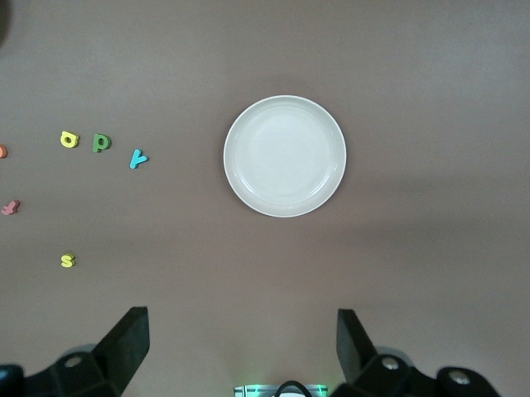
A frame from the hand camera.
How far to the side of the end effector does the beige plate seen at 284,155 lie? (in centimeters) From here, 4.4 cm to the right.
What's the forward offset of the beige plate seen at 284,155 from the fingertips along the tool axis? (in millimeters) 387 mm more.
